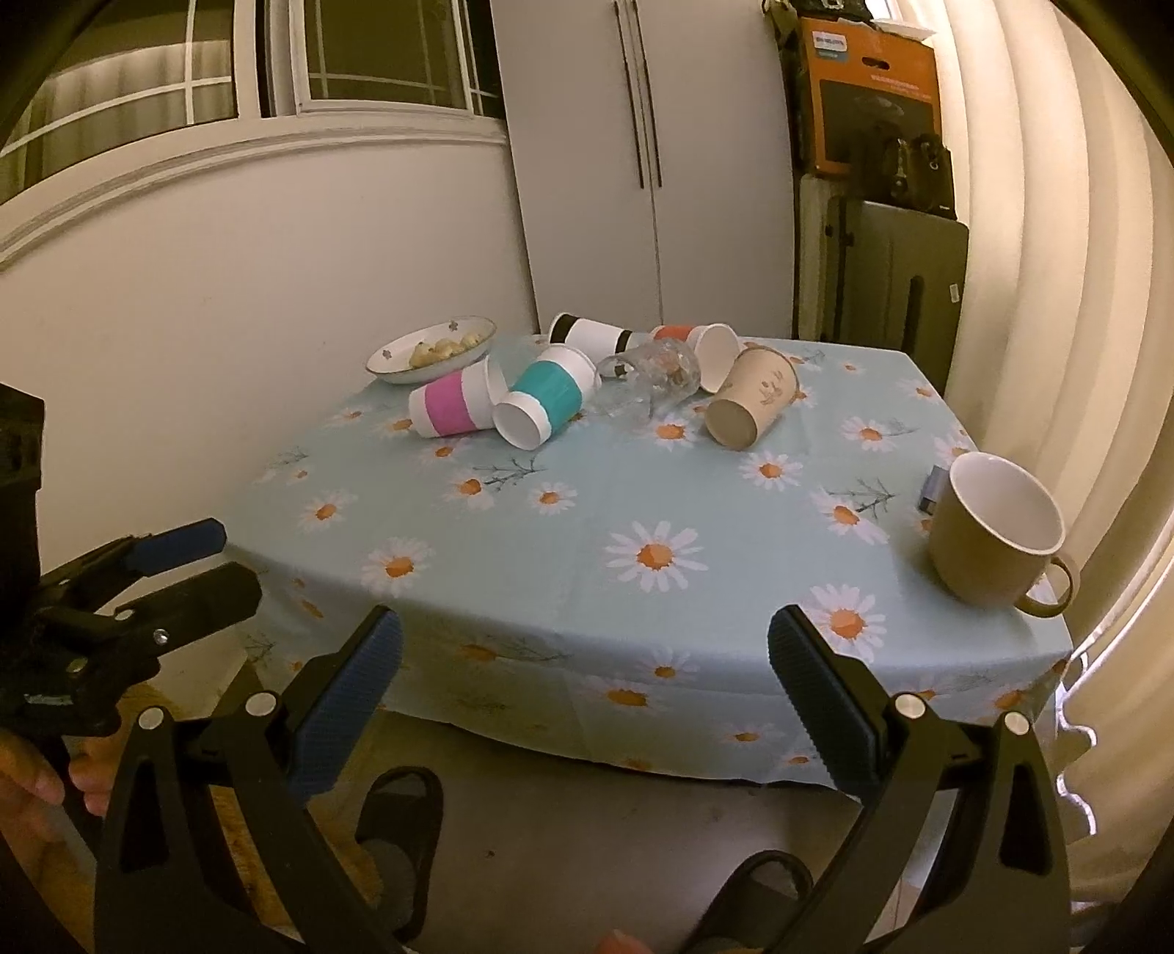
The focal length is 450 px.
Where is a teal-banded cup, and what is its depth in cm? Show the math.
Location: (556, 385)
Opposite edges: (504, 437), (586, 355)
Size in the image = √((586 - 504)² + (437 - 355)²) = 116 px
Physical size ≈ 11.1 cm
Distance = focal length × physical size / size in the image = 450 × 11.1 / 116 = 43.1 cm
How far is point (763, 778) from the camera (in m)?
0.331
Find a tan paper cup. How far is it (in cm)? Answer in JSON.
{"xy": [760, 385], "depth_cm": 35.7}
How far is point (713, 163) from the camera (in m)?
1.195
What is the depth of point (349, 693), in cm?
8.0
